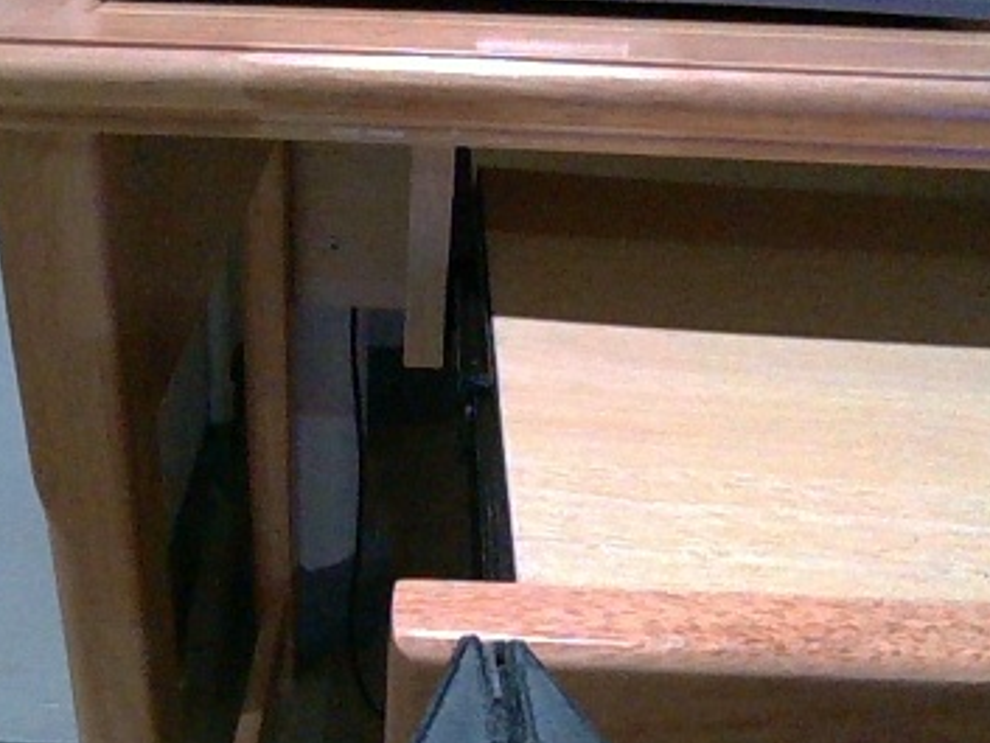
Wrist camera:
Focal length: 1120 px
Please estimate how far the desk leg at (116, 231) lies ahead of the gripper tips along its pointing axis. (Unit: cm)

Still 27.0 cm.

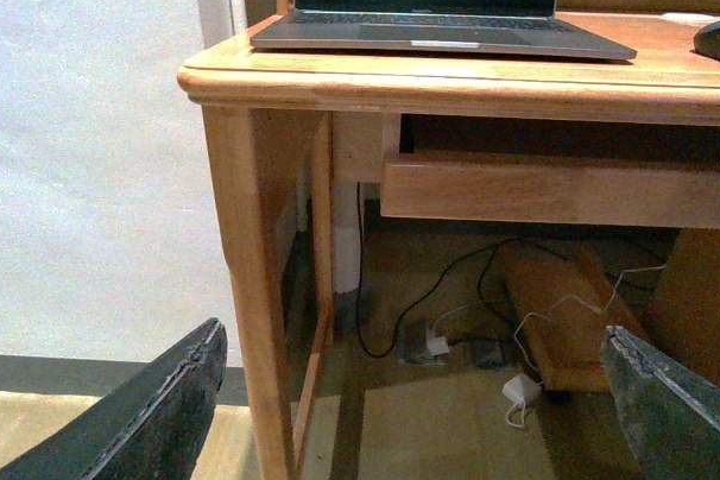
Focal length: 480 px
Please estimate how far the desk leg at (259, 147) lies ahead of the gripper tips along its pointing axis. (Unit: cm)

Still 27.7 cm.

